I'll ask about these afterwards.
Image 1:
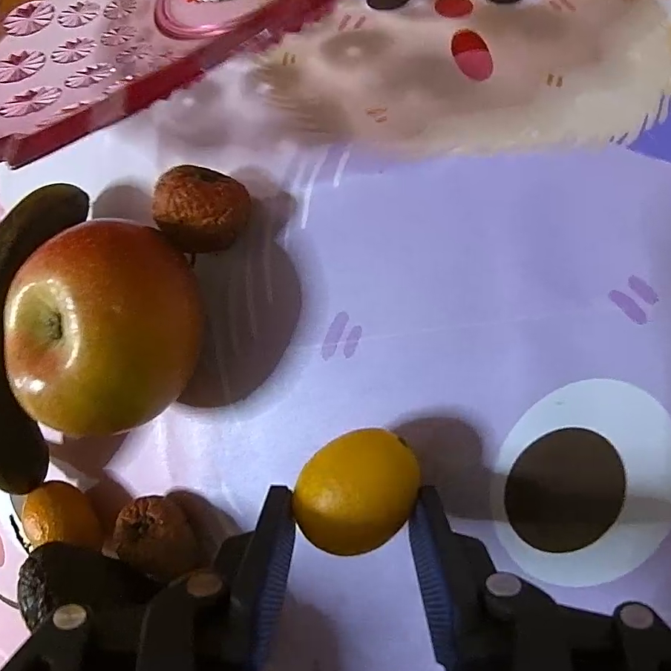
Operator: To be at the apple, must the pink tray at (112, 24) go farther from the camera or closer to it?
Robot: Closer
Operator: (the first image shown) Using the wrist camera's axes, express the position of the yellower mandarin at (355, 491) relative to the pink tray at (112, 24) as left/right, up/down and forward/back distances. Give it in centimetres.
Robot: 12.3 cm to the right, 20.9 cm down, 4.6 cm back
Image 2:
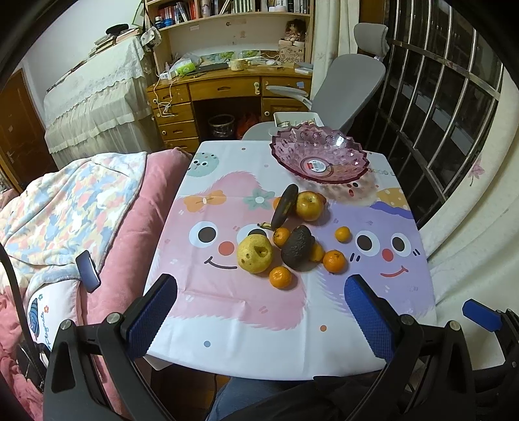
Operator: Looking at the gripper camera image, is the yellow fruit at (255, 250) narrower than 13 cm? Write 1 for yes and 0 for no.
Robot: 1
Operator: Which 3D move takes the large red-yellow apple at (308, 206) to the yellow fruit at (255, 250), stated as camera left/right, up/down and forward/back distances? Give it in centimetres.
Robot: 10.9 cm to the left, 8.1 cm down, 5.2 cm back
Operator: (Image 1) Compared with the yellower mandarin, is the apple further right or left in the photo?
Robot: Left
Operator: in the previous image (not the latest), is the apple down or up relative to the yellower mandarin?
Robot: Up
